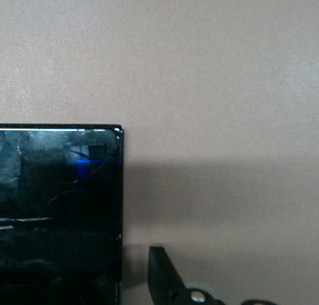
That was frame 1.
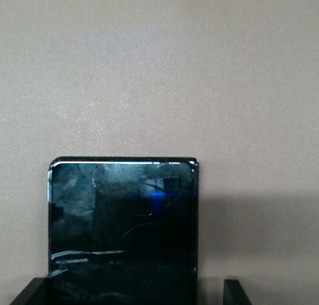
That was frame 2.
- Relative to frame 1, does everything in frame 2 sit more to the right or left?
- right
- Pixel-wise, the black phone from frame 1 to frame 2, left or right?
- right
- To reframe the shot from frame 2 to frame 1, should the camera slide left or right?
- right
